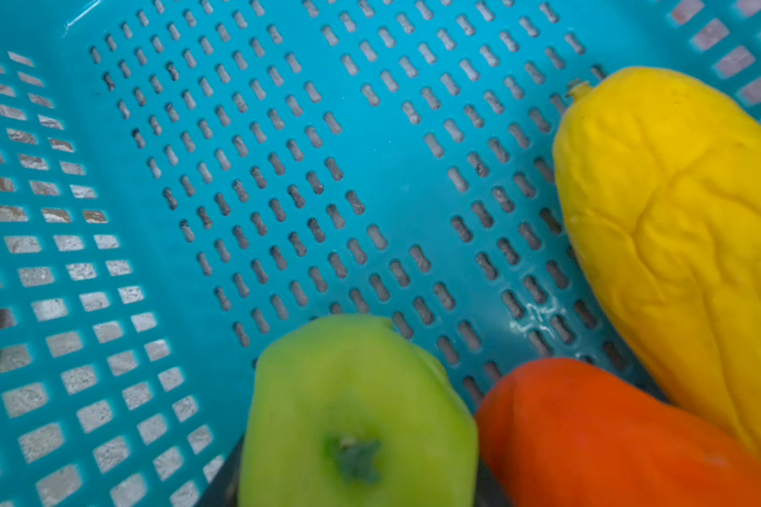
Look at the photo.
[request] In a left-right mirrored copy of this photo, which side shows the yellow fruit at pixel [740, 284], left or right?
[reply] Left
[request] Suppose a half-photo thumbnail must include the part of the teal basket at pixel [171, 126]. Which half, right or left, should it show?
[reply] Left
